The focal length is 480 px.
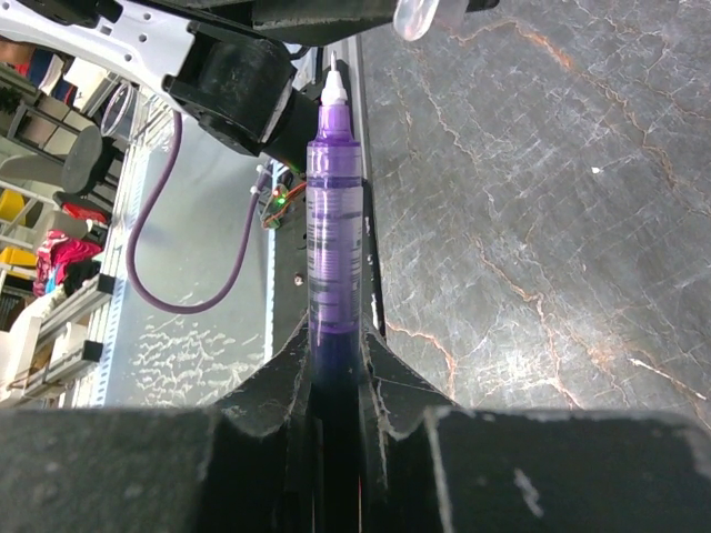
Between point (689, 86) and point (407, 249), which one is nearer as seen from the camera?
point (689, 86)

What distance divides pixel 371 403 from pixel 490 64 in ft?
1.115

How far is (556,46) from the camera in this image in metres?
0.324

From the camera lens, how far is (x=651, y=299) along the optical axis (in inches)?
9.36

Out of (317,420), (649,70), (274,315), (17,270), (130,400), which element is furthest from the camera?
(17,270)

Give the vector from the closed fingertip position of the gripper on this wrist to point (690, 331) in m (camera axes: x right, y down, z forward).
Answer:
(0.160, 0.013, 0.074)

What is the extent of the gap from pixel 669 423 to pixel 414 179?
34.9 centimetres

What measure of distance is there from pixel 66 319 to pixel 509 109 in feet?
2.503

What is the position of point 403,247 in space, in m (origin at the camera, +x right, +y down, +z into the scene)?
(0.036, -0.014, 0.358)

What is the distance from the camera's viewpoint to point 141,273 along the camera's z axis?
676 mm

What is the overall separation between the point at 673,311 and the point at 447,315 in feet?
0.409

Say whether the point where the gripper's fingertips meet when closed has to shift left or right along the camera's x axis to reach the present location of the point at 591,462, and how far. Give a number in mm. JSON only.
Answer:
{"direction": "right", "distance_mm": 22}

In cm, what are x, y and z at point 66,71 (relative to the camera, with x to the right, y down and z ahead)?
(-74.7, -50.3, 121.0)

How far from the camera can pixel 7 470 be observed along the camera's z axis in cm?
3.1

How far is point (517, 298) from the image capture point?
285mm

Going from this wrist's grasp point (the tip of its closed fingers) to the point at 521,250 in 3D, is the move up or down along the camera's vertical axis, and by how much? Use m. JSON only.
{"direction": "up", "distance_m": 0.027}

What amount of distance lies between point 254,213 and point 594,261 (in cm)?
35.2

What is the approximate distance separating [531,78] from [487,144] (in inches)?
2.06

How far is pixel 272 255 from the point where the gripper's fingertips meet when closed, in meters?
0.326

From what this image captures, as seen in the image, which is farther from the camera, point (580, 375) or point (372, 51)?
point (372, 51)

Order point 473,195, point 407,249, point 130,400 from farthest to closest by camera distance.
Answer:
point 130,400
point 407,249
point 473,195

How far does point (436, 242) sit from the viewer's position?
339 millimetres

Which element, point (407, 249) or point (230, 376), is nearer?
point (407, 249)

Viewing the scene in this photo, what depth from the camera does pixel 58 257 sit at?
9.509 ft

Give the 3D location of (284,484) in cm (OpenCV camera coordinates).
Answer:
(-0.9, 2.8, 6.1)

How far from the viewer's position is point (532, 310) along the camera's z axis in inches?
10.88

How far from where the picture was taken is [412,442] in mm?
43
